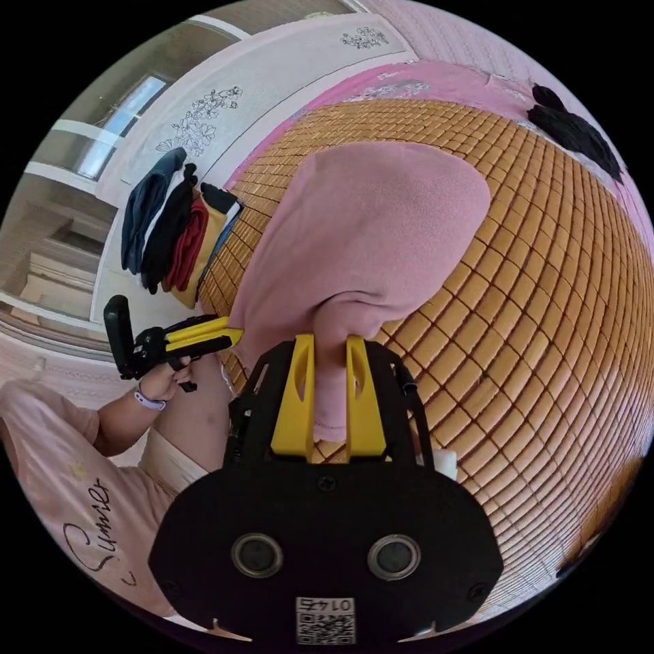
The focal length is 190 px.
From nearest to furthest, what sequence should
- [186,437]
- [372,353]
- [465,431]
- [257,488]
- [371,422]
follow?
1. [257,488]
2. [371,422]
3. [372,353]
4. [465,431]
5. [186,437]

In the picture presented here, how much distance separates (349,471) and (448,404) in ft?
0.552

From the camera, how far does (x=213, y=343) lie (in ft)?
0.658

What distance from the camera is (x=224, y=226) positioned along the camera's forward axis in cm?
42.5

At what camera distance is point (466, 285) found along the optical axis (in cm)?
17.5

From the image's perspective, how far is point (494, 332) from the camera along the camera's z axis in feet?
0.508

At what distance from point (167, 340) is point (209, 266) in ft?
1.198

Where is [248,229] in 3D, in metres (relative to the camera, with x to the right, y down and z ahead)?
(-0.190, -0.252, 0.402)

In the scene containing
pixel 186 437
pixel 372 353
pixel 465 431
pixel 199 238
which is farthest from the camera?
pixel 199 238

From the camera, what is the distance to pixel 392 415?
0.068 m

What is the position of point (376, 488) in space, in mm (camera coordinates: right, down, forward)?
(14, 43, 42)

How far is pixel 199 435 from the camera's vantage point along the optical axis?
30.9 centimetres

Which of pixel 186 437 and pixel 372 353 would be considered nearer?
pixel 372 353

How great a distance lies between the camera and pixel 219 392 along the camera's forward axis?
36.9 centimetres

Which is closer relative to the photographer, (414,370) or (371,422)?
(371,422)

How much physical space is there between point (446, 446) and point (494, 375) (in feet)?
0.286

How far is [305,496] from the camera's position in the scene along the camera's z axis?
1.60 inches

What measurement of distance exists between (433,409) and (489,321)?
10.9cm

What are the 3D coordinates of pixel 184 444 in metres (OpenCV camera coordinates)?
(-0.289, 0.224, 0.283)

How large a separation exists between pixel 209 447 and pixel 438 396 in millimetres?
425

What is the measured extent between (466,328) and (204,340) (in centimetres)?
29.2

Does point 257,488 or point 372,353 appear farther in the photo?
point 372,353

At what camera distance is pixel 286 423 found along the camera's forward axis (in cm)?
6.6
